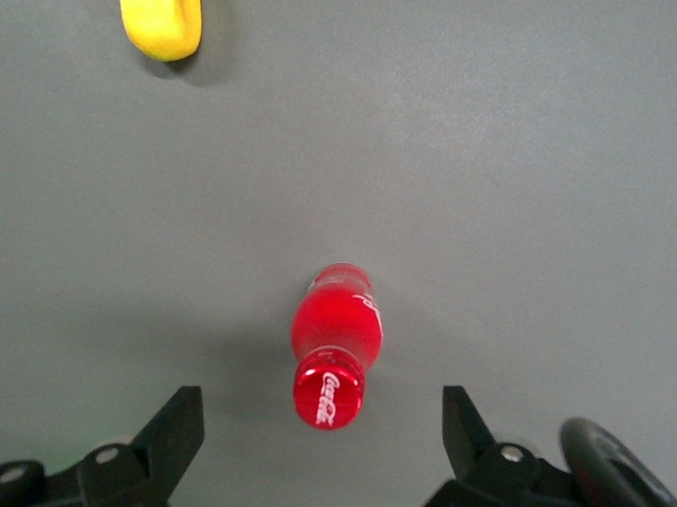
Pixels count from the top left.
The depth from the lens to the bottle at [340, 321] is 18.7 centimeters.
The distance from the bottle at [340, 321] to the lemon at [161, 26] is 23.5 centimeters.
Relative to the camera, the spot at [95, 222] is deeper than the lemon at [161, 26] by 5.4 centimeters.
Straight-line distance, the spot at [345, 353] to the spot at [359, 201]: 19.0 centimeters.
